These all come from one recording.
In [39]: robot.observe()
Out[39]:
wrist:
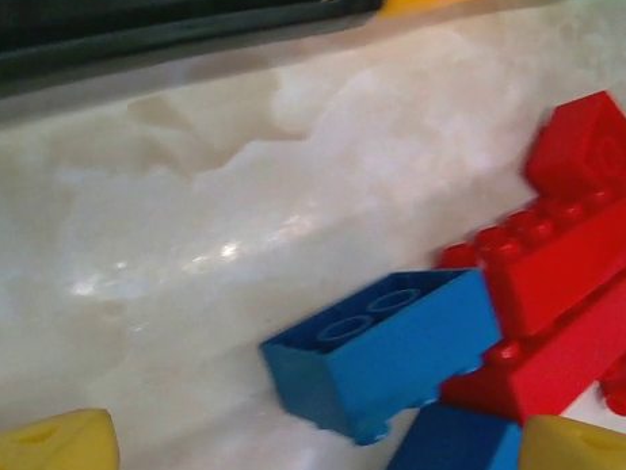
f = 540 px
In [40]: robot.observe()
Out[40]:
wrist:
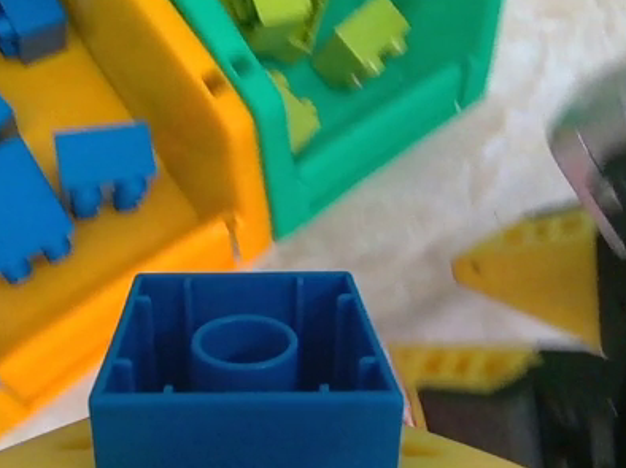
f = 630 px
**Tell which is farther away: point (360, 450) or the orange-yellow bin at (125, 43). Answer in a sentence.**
Looking at point (360, 450) and the orange-yellow bin at (125, 43), the one further back is the orange-yellow bin at (125, 43).

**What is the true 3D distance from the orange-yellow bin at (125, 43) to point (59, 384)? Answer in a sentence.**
The straight-line distance between the orange-yellow bin at (125, 43) and point (59, 384) is 4.7 in.

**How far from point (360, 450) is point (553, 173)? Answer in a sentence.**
The estimated distance from point (360, 450) to point (553, 173) is 11.7 in.

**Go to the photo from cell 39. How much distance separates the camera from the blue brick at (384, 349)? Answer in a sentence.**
From the lens, the blue brick at (384, 349) is about 4.4 in away.

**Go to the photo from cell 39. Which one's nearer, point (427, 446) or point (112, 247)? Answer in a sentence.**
Between point (112, 247) and point (427, 446), the nearer to the camera turns out to be point (112, 247).

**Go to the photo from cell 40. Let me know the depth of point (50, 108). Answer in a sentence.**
Point (50, 108) sits 9.5 in from the camera.

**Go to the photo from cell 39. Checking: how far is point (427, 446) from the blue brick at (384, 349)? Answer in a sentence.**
The segment joining point (427, 446) and the blue brick at (384, 349) has a length of 1.9 in.

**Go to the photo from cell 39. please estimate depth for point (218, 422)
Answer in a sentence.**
Seen from the camera, point (218, 422) lies at a depth of 4.9 in.

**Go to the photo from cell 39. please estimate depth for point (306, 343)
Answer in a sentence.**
Point (306, 343) has a depth from the camera of 4.9 in.

